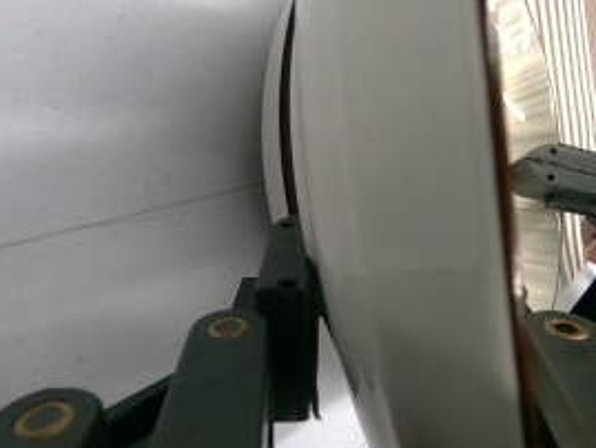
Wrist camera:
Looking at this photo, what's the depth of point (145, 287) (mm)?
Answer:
121 mm
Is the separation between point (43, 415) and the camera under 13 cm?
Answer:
Yes
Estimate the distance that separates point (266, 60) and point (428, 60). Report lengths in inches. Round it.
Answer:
4 in
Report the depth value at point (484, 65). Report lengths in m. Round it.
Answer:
0.05 m
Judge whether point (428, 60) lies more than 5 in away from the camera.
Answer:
No
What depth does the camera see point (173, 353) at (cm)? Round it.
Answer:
13 cm
